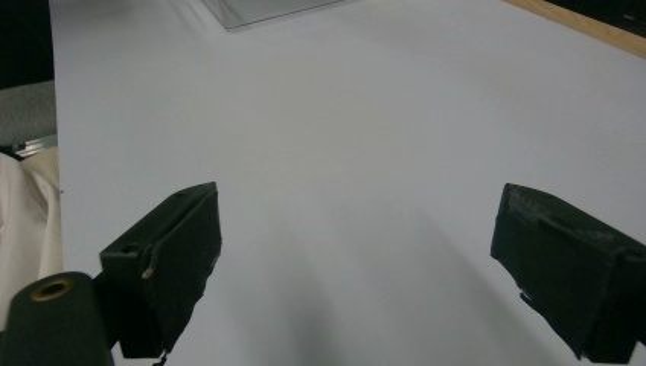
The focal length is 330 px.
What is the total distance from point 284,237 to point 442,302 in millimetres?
94

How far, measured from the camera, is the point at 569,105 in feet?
0.887

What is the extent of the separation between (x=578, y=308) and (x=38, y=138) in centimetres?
156.7

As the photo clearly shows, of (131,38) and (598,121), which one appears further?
(131,38)

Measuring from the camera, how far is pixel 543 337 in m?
0.156

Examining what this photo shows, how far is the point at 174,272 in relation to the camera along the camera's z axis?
0.228ft

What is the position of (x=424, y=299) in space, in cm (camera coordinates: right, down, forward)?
(5.3, 6.0, 17.0)

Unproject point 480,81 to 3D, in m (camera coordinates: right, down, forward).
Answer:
(0.142, -0.091, 0.296)

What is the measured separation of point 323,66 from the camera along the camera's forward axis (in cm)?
31.9

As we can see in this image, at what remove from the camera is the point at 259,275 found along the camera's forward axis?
0.183 metres

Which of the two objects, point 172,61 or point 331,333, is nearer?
point 331,333

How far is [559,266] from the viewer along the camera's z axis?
71 millimetres

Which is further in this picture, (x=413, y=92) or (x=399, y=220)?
(x=413, y=92)

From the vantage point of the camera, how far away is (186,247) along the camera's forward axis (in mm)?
74

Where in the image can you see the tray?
(259, 12)

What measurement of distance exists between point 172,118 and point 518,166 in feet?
0.879

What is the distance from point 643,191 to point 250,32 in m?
0.368

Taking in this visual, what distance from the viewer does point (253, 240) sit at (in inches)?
7.76
